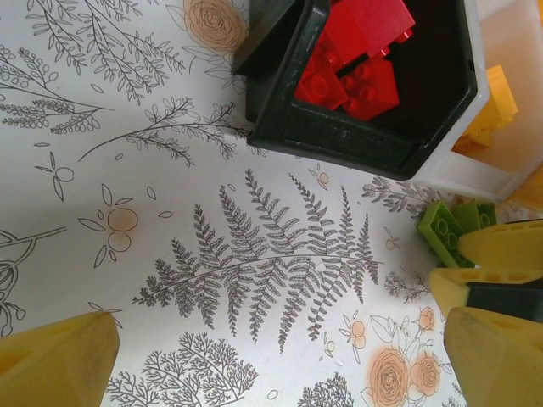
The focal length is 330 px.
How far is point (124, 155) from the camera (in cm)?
15.5
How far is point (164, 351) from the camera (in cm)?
14.9
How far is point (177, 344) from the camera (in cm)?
15.3
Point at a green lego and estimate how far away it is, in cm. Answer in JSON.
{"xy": [439, 228], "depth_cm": 26.5}
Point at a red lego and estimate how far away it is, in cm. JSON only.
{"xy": [370, 85], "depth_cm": 21.2}
